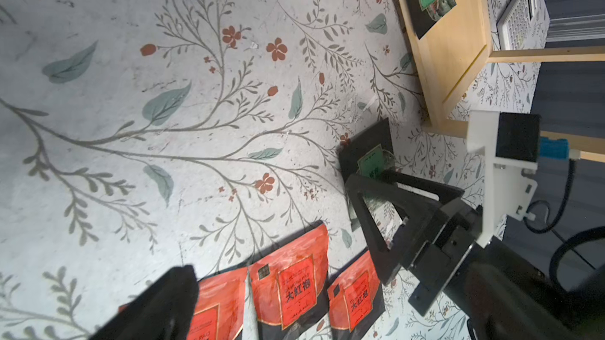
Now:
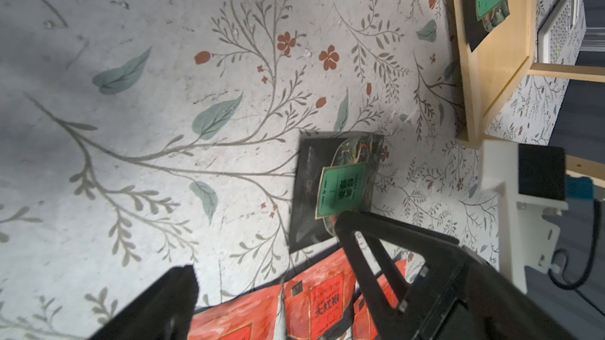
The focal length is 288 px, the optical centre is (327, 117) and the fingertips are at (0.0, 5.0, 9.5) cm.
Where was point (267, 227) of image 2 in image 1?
[227, 211]
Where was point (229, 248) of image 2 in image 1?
[189, 230]
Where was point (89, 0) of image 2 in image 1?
[35, 0]
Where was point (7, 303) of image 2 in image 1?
out of view
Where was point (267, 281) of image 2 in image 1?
[232, 264]
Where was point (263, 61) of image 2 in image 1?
[210, 52]
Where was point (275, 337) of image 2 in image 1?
[246, 322]
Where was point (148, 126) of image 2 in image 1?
[98, 113]
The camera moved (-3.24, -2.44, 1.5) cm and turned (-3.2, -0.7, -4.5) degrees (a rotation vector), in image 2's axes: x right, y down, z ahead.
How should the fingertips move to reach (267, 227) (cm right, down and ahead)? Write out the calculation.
In image 1: (227, 211)
Lens distortion: small
With the camera's turn undone = (227, 211) rotated by (3.2, 0.7, 4.5) degrees = (226, 185)
Disparity in y = 185 - 227 = -42 px
Pixels from centre = 185 - 117 = 68 px
Depth = (focal length * move down - pixels from centre * move ahead) / disparity = (288 * (-2.44) - 68 * 1.5) / (-42) = (-702.72 - 102) / (-42) = -804.72 / (-42) = 19.2 cm
Right of the camera ≈ -4.0 cm
Down from the camera ≈ 6.9 cm
From the fingertips = (right, down, depth) - fingertips = (-4.0, 6.9, 19.2) - (0.0, 5.0, 9.5) = (-4.0, 1.9, 9.7) cm
Would closing now pinch that exact spot? no
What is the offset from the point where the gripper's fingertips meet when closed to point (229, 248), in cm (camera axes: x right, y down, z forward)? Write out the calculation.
In image 1: (189, 230)
Lens distortion: small
With the camera's turn undone = (189, 230) rotated by (3.2, 0.7, 4.5) degrees = (188, 201)
Disparity in y = 201 - 248 = -47 px
Pixels from centre = 201 - 117 = 84 px
Depth = (focal length * move down - pixels from centre * move ahead) / disparity = (288 * (-2.44) - 84 * 1.5) / (-47) = (-702.72 - 126) / (-47) = -828.72 / (-47) = 17.6 cm
Right of the camera ≈ -6.0 cm
Down from the camera ≈ 7.5 cm
From the fingertips = (right, down, depth) - fingertips = (-6.0, 7.5, 17.6) - (0.0, 5.0, 9.5) = (-6.0, 2.5, 8.1) cm
Would closing now pinch that exact spot? no
